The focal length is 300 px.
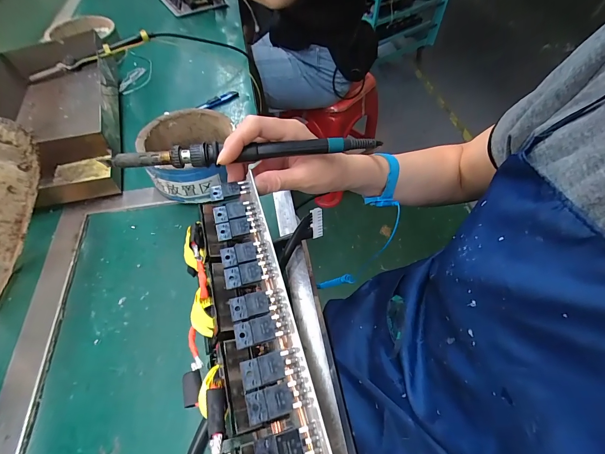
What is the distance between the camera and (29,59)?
0.509m

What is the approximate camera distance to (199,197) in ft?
1.265

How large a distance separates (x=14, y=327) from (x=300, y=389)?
0.326 m

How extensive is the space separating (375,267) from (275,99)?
76.8 centimetres

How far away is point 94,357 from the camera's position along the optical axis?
11.68 inches

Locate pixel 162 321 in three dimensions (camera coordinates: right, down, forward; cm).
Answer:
(-14.8, 10.0, 31.8)

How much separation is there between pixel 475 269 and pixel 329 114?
0.941 meters

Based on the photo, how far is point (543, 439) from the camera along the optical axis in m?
0.190

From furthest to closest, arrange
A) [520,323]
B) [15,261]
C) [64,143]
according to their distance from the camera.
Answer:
[64,143]
[15,261]
[520,323]

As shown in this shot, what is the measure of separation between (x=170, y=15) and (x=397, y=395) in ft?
3.053

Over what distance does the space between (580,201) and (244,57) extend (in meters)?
0.629

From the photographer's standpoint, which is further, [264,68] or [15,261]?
[264,68]

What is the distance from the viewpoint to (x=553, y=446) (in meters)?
0.184

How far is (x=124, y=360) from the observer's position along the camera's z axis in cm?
29.5

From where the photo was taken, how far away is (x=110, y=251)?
36.5 centimetres

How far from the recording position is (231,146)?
0.243m

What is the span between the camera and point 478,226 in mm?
252

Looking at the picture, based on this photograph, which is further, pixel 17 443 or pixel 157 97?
pixel 157 97

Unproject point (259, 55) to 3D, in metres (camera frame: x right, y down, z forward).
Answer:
(-0.136, -0.546, 0.949)

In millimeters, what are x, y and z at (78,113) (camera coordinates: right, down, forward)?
(-367, -186, 490)

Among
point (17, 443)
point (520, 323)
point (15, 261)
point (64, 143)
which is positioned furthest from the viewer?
point (64, 143)

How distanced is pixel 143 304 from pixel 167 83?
447 millimetres

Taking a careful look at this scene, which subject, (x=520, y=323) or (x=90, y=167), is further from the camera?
(x=90, y=167)
